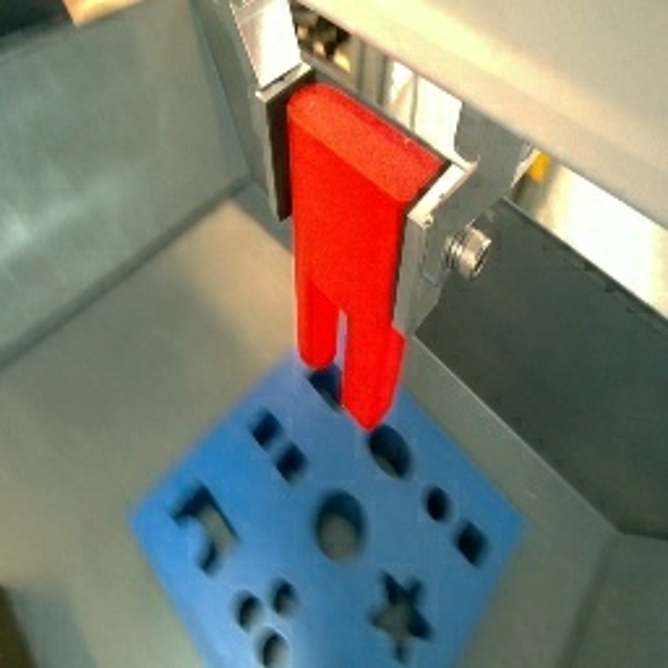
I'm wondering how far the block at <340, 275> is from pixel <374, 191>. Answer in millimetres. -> Roughly 34 millimetres.
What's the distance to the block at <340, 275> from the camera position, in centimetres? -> Roughly 14.2 centimetres.
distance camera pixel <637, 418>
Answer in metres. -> Roughly 0.345 metres.
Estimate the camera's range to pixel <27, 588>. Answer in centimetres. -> Roughly 34.6 centimetres.
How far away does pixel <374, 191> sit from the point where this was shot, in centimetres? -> Roughly 11.2 centimetres.
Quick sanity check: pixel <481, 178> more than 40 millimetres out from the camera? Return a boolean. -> True
